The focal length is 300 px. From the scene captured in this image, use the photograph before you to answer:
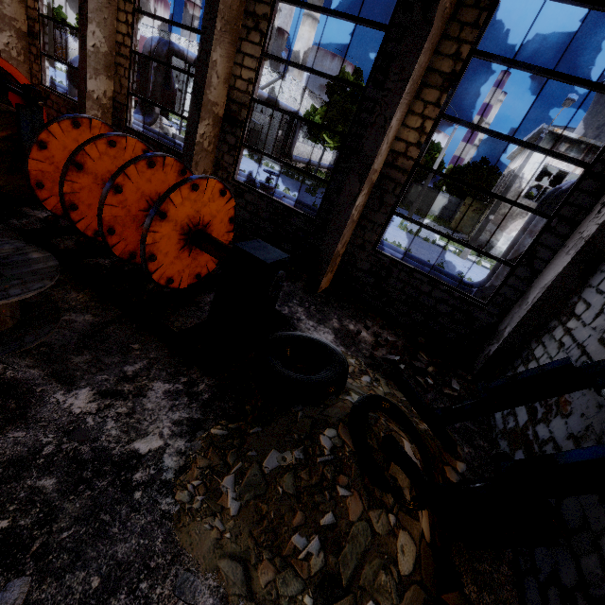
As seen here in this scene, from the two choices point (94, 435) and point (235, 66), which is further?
point (235, 66)

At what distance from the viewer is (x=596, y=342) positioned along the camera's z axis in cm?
409

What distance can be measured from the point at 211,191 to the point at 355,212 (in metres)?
3.41

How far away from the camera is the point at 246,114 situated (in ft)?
25.9

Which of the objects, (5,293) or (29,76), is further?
(29,76)

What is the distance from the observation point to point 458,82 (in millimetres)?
5832

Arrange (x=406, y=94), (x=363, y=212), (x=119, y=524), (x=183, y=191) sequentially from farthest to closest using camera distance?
(x=363, y=212) → (x=406, y=94) → (x=183, y=191) → (x=119, y=524)

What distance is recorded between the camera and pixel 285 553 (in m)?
2.70

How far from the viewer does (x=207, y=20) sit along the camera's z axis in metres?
6.79

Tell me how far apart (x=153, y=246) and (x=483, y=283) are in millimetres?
10298

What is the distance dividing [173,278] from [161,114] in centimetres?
2759

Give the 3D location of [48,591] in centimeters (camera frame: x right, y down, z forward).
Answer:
(-175, 199, 208)

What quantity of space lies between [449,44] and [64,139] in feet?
23.3

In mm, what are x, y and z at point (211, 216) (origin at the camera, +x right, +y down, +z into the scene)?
(-1520, -1425, 5039)

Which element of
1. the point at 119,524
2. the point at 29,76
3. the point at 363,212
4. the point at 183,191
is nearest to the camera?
the point at 119,524

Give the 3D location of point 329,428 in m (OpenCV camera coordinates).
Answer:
(0.30, 1.38, 3.31)

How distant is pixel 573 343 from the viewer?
4570 millimetres

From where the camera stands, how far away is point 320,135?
1104 inches

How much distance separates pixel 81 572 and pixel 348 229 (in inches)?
261

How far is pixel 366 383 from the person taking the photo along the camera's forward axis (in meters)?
5.16

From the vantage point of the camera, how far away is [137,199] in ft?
15.6

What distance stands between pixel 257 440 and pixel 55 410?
6.80 ft

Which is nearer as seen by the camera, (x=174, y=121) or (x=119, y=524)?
(x=119, y=524)
